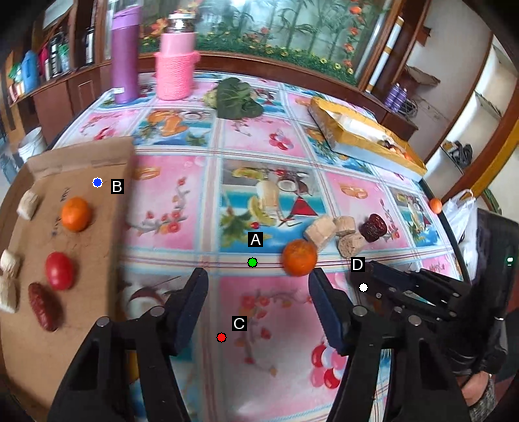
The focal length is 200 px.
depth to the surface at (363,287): 15.8 cm.
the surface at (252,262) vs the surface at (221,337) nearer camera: The surface at (221,337).
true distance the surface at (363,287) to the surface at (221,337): 13.1 cm.
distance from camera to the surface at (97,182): 17.4 cm.
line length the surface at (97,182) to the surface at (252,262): 19.9 cm.
